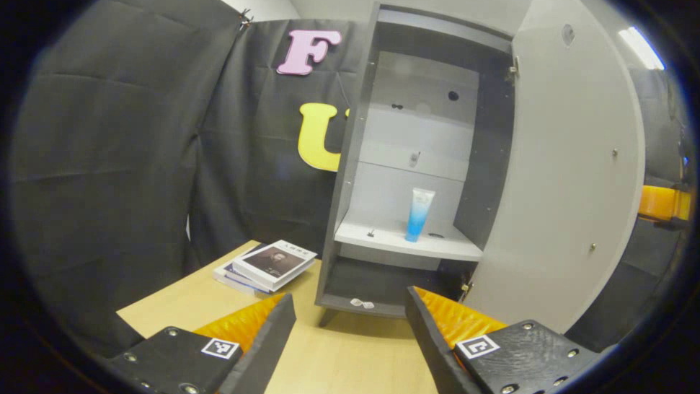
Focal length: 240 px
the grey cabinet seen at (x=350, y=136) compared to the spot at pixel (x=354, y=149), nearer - The grey cabinet seen at (x=350, y=136)
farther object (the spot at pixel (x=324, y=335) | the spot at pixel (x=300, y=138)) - The spot at pixel (x=300, y=138)
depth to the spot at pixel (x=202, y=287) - 61.3 centimetres
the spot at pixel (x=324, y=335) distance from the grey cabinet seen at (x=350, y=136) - 61.1 centimetres
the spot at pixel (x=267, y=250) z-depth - 81.0 centimetres
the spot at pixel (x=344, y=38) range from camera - 93.9 centimetres
